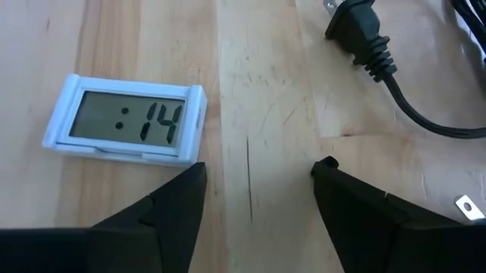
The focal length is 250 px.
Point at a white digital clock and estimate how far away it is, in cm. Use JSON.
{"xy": [132, 121], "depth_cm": 10.8}
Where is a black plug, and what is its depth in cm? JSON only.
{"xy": [353, 29], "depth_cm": 11.7}
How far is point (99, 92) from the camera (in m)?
0.112
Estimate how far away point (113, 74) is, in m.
0.128
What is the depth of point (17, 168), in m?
0.114
